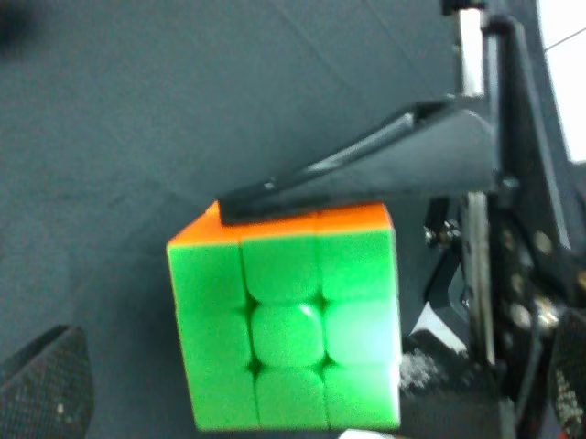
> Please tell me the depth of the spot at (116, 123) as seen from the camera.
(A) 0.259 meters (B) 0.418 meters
A
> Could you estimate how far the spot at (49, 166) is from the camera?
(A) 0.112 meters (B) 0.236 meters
B
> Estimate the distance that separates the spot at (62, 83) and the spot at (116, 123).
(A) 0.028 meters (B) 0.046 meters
A
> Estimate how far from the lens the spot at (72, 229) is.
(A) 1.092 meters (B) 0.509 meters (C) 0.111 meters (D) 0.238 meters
D
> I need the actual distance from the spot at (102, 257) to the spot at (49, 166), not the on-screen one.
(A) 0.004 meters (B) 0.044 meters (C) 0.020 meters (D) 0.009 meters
B
